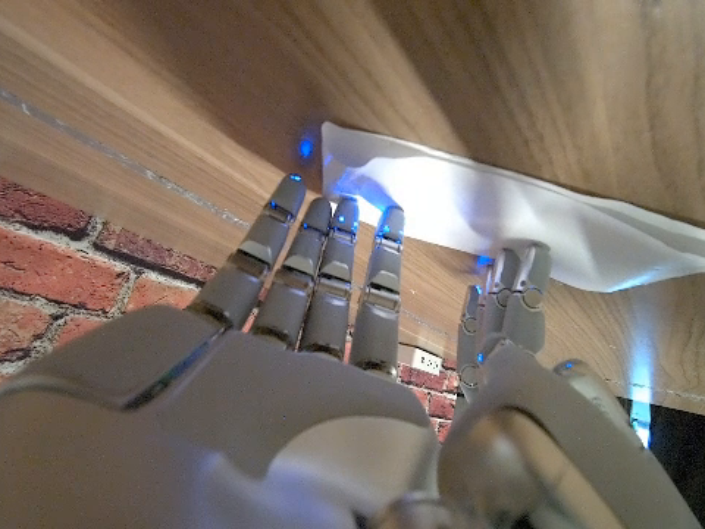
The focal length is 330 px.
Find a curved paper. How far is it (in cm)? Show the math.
Location: (550, 221)
Edge pixels: (323, 167), (699, 272)
Apparent size = √((699 - 323)² + (272 - 167)²) = 390 px
Actual size ≈ 17.7 cm
Depth = focal length × actual size / apparent size = 330 × 17.7 / 390 = 15.0 cm
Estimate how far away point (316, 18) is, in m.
0.09
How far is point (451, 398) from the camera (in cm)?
105.6
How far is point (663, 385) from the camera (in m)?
0.44
